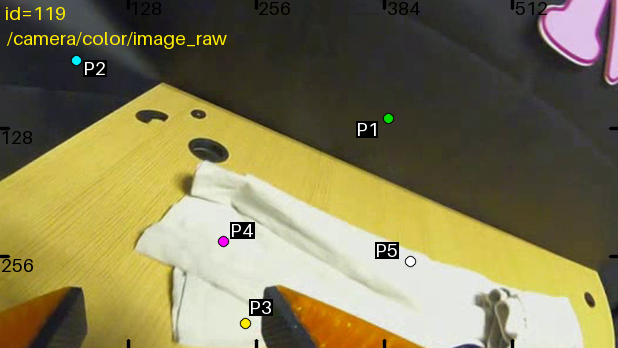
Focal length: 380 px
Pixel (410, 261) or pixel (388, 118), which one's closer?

Pixel (410, 261)

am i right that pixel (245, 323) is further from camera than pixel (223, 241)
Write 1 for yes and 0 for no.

0

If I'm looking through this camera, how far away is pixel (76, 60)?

47.8 cm

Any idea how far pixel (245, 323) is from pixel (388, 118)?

36.3 cm

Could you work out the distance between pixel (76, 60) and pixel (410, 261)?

58.3 cm

